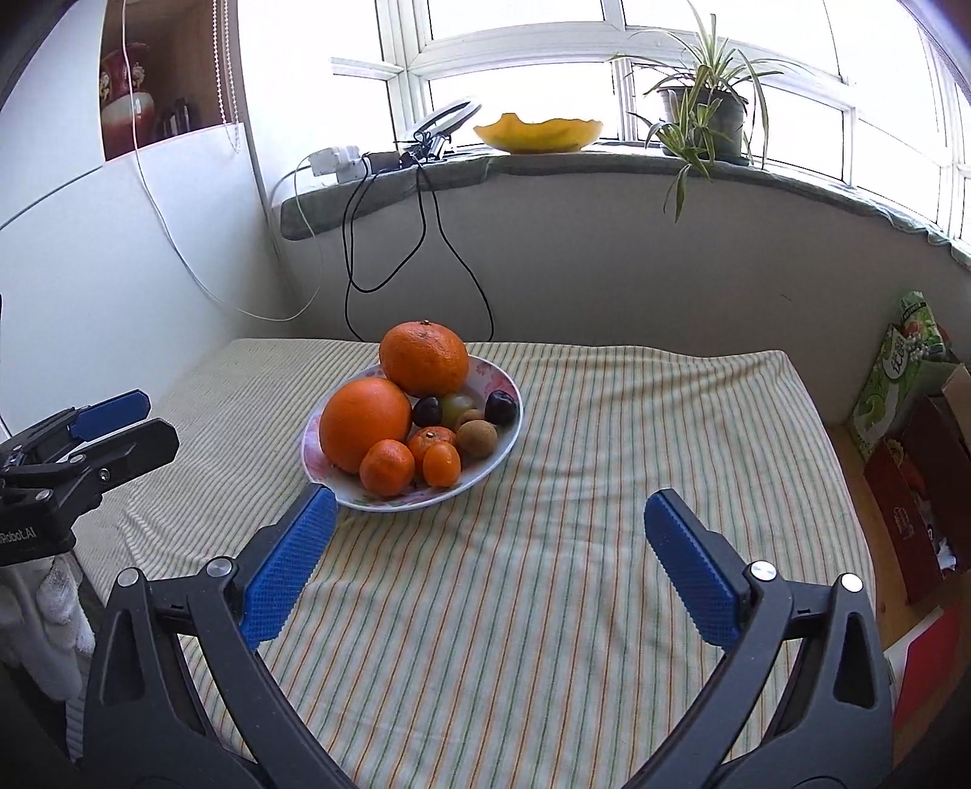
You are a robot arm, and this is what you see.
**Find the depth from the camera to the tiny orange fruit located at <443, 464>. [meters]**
0.23

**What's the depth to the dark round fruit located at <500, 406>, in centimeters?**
26

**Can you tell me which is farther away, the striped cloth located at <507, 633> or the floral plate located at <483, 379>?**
floral plate

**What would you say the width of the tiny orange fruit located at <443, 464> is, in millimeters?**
24

